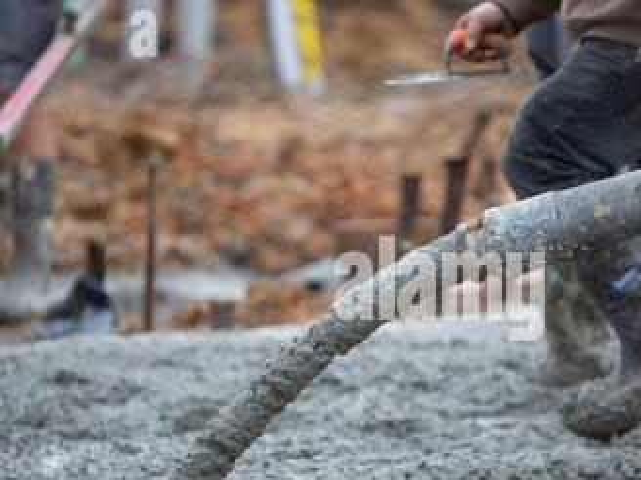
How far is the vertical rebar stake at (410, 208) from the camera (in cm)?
1215.4
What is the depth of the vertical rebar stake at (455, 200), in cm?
1160.4
